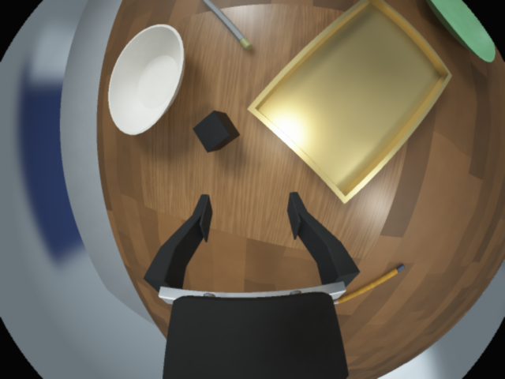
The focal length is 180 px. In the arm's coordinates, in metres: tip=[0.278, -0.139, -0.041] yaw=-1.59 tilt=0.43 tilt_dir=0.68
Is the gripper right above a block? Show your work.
Block: at (215, 131)
Going straight down, the gripper lands at: (264, 181)
Gap right in the picture ~ -0.038 m
Gap up in the picture ~ 0.051 m
Picture right, in the arm's axes = (cos(yaw), sin(yaw)) = (cos(-1.59), sin(-1.59)) = (-0.019, -1.000)
Picture up, in the arm's axes = (-sin(yaw), cos(yaw)) = (1.000, -0.019)
Move = gap right * picture right + gap up * picture up = -0.038 * (-0.019, -1.000) + 0.051 * (1.000, -0.019) = (0.052, 0.037) m
Goal = tip + move = (0.278, -0.139) + (0.052, 0.037) = (0.330, -0.102) m
Distance to move = sqrt(0.052**2 + 0.037**2) = 0.064 m
Lined up (within 0.02 m)? 0.064 >= 0.02, so no
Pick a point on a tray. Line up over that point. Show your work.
Tray: at (354, 95)
Going straight down, the gripper lands at: (264, 181)
Gap right in the picture ~ 0.086 m
Gap up in the picture ~ 0.090 m
Picture right, in the arm's axes = (cos(yaw), sin(yaw)) = (cos(-1.59), sin(-1.59)) = (-0.019, -1.000)
Picture up, in the arm's axes = (-sin(yaw), cos(yaw)) = (1.000, -0.019)
Move = gap right * picture right + gap up * picture up = 0.086 * (-0.019, -1.000) + 0.090 * (1.000, -0.019) = (0.088, -0.088) m
Goal = tip + move = (0.278, -0.139) + (0.088, -0.088) = (0.366, -0.227) m
Distance to move = sqrt(0.088**2 + (-0.088)**2) = 0.124 m
Lined up before the move (within 0.02 m)? 0.124 >= 0.02, so no
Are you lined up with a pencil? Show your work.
Pencil: at (229, 24)
Going straight down, the gripper lands at: (264, 181)
Gap right in the picture ~ -0.033 m
Gap up in the picture ~ 0.173 m
Picture right, in the arm's axes = (cos(yaw), sin(yaw)) = (cos(-1.59), sin(-1.59)) = (-0.019, -1.000)
Picture up, in the arm's axes = (-sin(yaw), cos(yaw)) = (1.000, -0.019)
Move = gap right * picture right + gap up * picture up = -0.033 * (-0.019, -1.000) + 0.173 * (1.000, -0.019) = (0.174, 0.030) m
Goal = tip + move = (0.278, -0.139) + (0.174, 0.030) = (0.452, -0.109) m
Distance to move = sqrt(0.174**2 + 0.030**2) = 0.177 m
Lined up (within 0.02 m)? 0.177 >= 0.02, so no
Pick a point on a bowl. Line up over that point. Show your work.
Bowl: at (146, 78)
Going straight down, the gripper lands at: (264, 181)
Gap right in the picture ~ -0.155 m
Gap up in the picture ~ 0.137 m
Picture right, in the arm's axes = (cos(yaw), sin(yaw)) = (cos(-1.59), sin(-1.59)) = (-0.019, -1.000)
Picture up, in the arm's axes = (-sin(yaw), cos(yaw)) = (1.000, -0.019)
Move = gap right * picture right + gap up * picture up = -0.155 * (-0.019, -1.000) + 0.137 * (1.000, -0.019) = (0.140, 0.152) m
Goal = tip + move = (0.278, -0.139) + (0.140, 0.152) = (0.418, 0.013) m
Distance to move = sqrt(0.140**2 + 0.152**2) = 0.207 m
Lined up before the move (within 0.02 m)? 0.207 >= 0.02, so no
